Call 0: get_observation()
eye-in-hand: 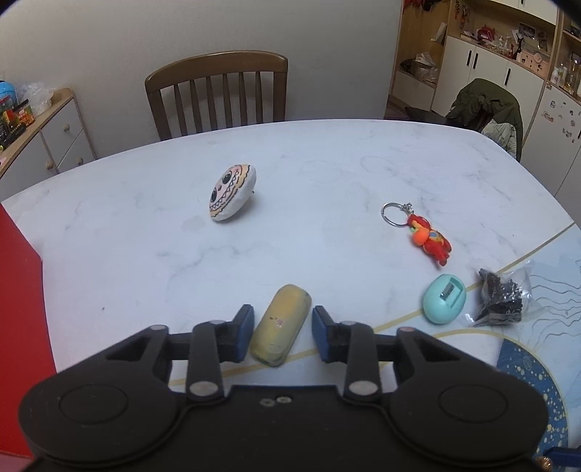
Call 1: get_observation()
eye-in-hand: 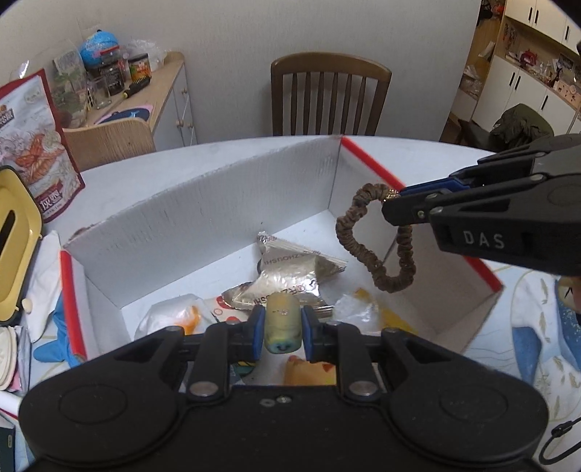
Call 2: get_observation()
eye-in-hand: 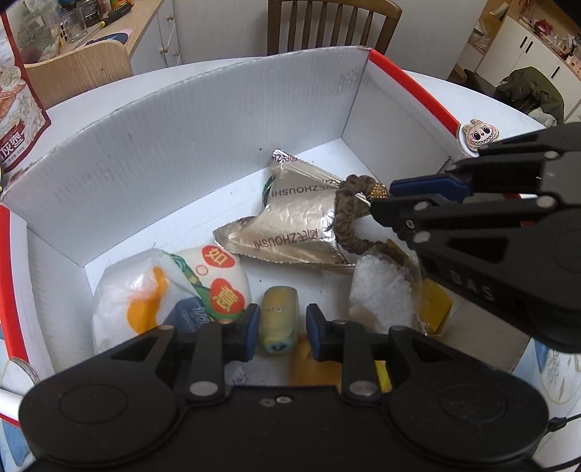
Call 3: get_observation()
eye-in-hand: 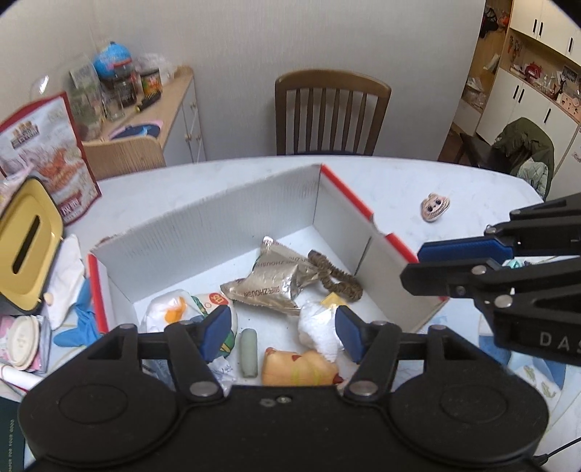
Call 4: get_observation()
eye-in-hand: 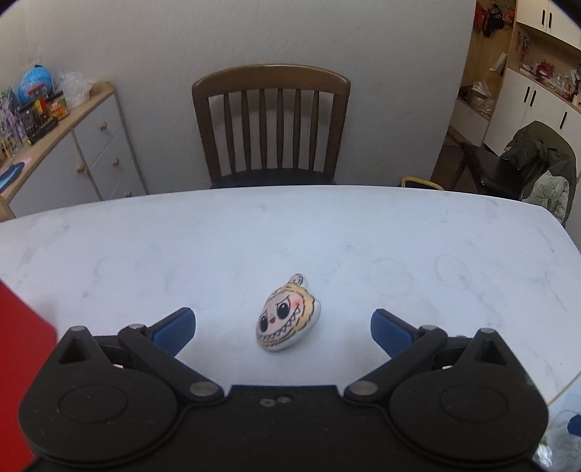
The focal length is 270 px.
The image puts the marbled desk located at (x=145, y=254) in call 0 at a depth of 20.7 centimetres.
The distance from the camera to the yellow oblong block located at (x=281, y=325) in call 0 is 15.6 centimetres.
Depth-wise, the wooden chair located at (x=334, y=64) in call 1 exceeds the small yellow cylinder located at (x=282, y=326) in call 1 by 65.9 centimetres.
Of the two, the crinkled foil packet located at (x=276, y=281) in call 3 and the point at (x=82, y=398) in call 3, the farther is the crinkled foil packet located at (x=276, y=281) in call 3.
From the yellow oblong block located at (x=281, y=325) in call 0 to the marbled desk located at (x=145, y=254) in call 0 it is 13.2 centimetres.
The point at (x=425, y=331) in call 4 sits 9.6 centimetres from the camera.
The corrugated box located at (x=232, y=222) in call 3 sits 31.1 centimetres from the camera.
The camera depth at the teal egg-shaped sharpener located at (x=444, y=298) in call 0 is 16.2 centimetres.
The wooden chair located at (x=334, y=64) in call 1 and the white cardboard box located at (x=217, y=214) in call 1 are 88.0 centimetres apart.
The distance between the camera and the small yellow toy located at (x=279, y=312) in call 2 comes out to 15.7 centimetres.
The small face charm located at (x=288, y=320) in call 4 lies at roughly 16.8 centimetres from the camera.
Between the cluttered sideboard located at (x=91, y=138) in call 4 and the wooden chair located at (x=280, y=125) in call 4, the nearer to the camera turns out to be the cluttered sideboard.
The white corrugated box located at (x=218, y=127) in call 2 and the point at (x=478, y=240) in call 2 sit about 16.5 centimetres from each other.
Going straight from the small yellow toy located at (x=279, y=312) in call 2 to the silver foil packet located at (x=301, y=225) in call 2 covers 5.6 centimetres.
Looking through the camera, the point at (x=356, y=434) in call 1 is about 4.6 centimetres away.
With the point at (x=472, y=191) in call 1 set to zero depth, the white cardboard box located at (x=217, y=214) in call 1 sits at 14.5 centimetres.
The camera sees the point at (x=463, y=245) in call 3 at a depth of 12.3 centimetres.
